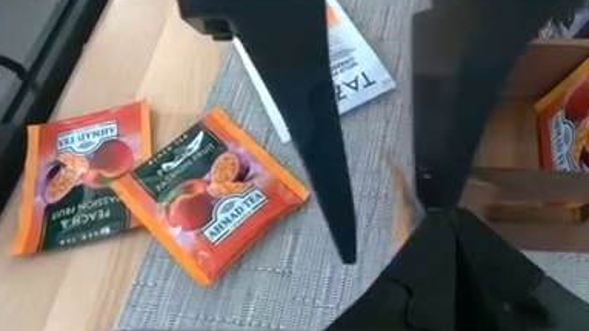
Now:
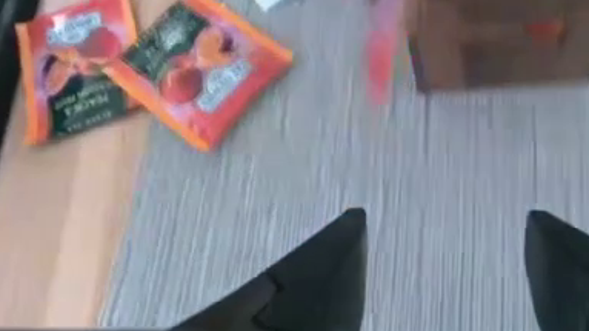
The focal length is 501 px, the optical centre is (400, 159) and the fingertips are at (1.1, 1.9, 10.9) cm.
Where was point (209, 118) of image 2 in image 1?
[214, 249]
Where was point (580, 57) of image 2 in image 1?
out of view
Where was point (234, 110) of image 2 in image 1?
[241, 243]
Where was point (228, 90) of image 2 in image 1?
[237, 221]
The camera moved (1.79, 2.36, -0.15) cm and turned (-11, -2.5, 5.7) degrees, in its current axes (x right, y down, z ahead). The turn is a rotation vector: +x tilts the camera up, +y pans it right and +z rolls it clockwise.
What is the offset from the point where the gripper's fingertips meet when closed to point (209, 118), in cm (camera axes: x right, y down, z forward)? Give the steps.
Match in image 1: (214, 249)
Lens distortion: small
Corrected for the turn = (214, 249) rotated by (11, 2.5, -5.7) degrees = (247, 168)
Disparity in y = 168 - 118 = 50 px
Pixels from centre = 168 - 159 = 9 px
Depth = (focal length · move down - pixels from centre · move ahead) / disparity = (501 · 2.36 - 9 · (-0.15)) / 50 = (1182.36 - (-1.35)) / 50 = 1183.71 / 50 = 23.7 cm
Right of the camera = (x - centre x) · depth / focal length = (209 - 400) · 23.7 / 501 = -9.0 cm
Down from the camera = (y - centre y) · depth / focal length = (118 - 159) · 23.7 / 501 = -1.9 cm
From the fingertips = (right, down, depth) - fingertips = (-9.0, -1.9, 23.7) - (1.1, 1.9, 10.9) = (-10.1, -3.8, 12.8) cm
Between the fingers? no
